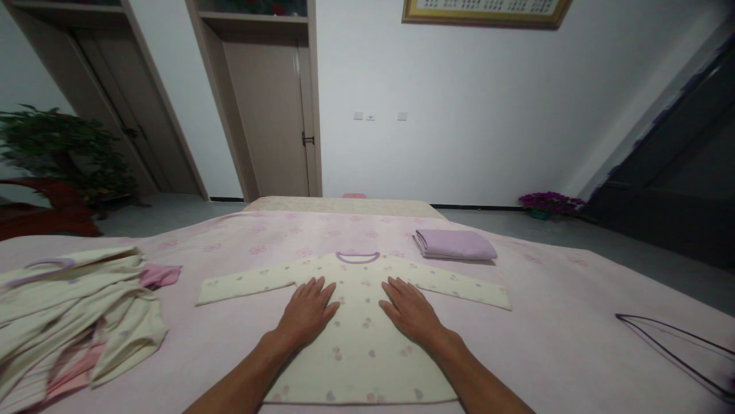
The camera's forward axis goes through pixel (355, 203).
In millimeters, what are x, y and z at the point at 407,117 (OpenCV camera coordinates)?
(461, -1009, 1577)

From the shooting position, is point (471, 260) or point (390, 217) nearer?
point (471, 260)

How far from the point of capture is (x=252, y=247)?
59.5 centimetres

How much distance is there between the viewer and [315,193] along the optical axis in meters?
2.191

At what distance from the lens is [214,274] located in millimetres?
477

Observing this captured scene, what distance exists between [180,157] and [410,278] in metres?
2.751

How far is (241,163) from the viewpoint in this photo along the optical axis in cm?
194.0

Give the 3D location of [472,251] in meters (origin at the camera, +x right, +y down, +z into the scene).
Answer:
(0.352, 0.187, 0.541)

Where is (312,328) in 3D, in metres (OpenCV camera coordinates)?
(-0.077, 0.296, 0.322)

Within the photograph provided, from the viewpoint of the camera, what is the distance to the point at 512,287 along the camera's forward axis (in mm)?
465

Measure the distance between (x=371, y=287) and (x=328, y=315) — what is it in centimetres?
13.2

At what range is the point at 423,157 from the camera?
5.286 ft

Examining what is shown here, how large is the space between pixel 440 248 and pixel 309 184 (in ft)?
6.236

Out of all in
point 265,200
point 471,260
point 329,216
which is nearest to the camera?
point 471,260

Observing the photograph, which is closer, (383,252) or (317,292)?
(317,292)

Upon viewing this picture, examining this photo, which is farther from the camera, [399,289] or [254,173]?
[254,173]

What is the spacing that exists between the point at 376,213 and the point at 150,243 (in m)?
0.860

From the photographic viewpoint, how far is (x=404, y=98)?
1.474m

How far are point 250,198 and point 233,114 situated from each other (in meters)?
1.152

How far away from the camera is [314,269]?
49.7cm

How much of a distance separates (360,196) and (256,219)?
3.764ft

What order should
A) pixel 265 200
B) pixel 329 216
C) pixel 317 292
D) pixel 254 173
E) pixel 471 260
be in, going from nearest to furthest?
pixel 317 292 < pixel 471 260 < pixel 329 216 < pixel 265 200 < pixel 254 173

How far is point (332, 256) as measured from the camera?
1.814 feet
